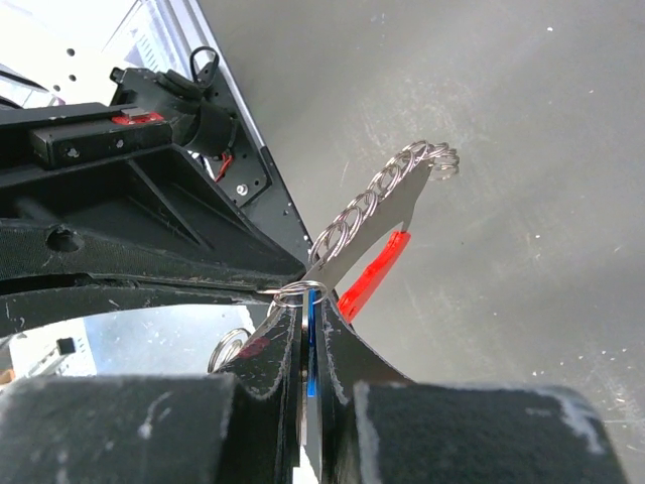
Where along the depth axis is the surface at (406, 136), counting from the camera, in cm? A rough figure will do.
38 cm

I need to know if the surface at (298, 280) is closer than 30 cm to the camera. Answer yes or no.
yes

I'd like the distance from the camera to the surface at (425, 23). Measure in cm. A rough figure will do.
37 cm

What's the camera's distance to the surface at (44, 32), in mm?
348 mm

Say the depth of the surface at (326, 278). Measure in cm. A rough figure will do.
15 cm

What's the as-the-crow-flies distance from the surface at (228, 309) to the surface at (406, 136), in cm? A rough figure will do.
29 cm

